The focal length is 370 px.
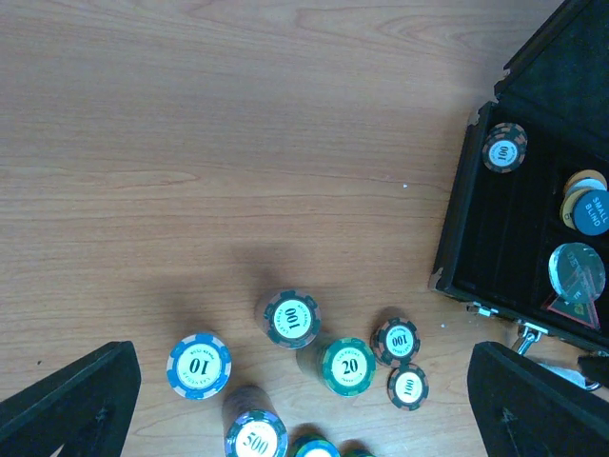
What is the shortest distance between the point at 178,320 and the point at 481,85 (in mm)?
404

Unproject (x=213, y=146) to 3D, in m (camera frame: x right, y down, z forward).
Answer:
(-0.079, -0.076, 0.334)

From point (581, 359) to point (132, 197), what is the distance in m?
0.37

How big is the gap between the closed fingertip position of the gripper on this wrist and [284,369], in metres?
0.23

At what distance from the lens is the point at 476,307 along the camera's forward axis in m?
0.34

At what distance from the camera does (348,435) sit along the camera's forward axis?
0.31 metres

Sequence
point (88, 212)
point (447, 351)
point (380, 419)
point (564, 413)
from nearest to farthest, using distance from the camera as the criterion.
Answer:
point (564, 413) → point (88, 212) → point (380, 419) → point (447, 351)

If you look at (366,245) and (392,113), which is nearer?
(366,245)

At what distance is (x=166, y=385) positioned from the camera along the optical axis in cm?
28.9

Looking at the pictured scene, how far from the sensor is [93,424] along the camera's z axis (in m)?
0.08

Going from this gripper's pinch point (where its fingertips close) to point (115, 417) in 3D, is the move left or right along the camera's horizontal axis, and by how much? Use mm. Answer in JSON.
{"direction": "left", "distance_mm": 43}

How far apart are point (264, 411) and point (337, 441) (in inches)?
4.30

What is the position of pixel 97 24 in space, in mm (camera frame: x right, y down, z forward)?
(-183, -185, 330)

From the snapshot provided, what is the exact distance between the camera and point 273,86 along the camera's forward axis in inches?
14.15

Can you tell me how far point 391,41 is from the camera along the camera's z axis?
0.40 meters

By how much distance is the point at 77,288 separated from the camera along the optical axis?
0.29 m

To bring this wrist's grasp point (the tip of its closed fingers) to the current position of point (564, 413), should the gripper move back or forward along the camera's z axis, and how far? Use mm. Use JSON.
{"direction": "back", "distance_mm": 34}

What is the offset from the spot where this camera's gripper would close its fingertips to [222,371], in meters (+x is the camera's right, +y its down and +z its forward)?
(-0.051, 0.056, 0.141)

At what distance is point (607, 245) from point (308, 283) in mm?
336

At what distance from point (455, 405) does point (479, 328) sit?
0.247 ft

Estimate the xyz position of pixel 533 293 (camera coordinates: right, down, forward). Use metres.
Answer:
(0.228, 0.062, 0.362)

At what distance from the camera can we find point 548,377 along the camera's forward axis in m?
0.07

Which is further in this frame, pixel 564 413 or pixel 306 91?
pixel 306 91

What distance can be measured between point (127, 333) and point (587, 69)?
1.518 ft

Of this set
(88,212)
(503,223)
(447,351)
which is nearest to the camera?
(88,212)

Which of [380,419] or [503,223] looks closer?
[380,419]

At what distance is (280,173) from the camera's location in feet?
1.13
